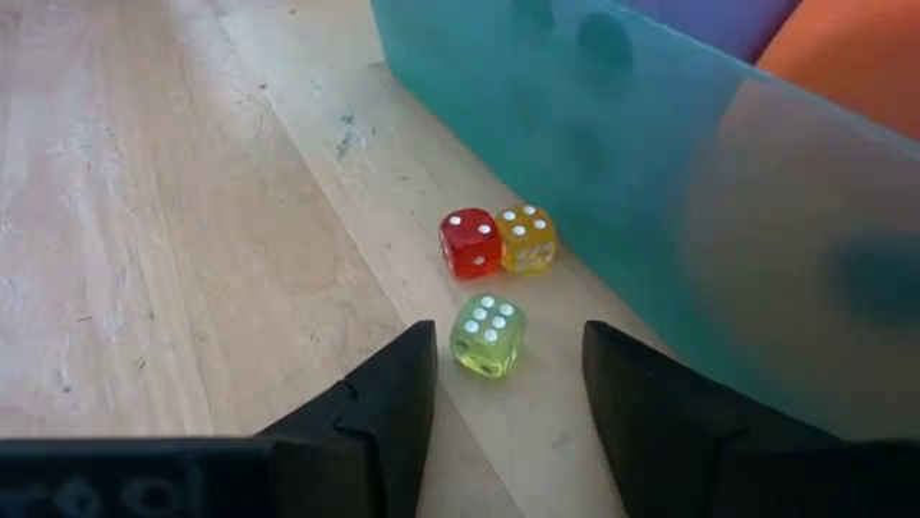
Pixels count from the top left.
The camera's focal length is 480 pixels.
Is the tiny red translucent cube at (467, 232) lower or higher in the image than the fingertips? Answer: higher
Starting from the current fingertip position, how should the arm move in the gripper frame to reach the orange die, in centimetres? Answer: right: 0.6 centimetres, up: 2.2 centimetres, forward: 3.0 centimetres
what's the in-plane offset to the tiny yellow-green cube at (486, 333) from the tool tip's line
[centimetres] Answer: left: 0.5 centimetres, up: 0.4 centimetres
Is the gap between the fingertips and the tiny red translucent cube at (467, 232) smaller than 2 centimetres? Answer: no
